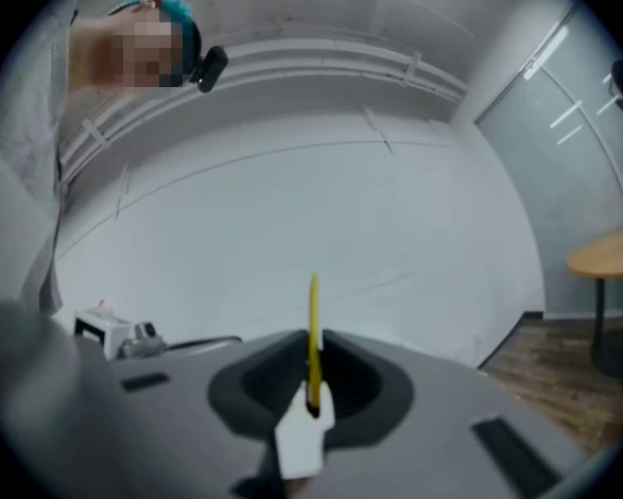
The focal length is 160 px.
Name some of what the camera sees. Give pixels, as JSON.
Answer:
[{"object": "thin yellow strip", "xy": [313, 314]}]

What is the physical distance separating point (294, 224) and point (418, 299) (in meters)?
0.880

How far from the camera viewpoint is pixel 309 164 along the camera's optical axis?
102.0 cm

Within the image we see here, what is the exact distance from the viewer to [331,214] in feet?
3.093

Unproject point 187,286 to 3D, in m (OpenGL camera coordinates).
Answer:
(-0.742, -0.216, -0.798)

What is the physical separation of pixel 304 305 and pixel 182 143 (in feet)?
5.517

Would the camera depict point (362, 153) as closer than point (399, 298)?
No

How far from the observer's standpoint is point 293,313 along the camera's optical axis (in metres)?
0.809

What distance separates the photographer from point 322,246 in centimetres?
89.7

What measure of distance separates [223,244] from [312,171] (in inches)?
28.86

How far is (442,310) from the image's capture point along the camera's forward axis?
81.7cm

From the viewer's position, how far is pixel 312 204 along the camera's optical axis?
0.952 metres

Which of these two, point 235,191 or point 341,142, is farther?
point 341,142

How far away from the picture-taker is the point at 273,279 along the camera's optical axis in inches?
33.21

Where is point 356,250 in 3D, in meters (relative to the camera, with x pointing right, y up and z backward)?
(0.258, -0.002, -0.899)

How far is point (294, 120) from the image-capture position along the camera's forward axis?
1129 mm

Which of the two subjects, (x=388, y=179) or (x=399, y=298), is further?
(x=388, y=179)

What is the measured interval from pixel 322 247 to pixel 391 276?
44.0 cm
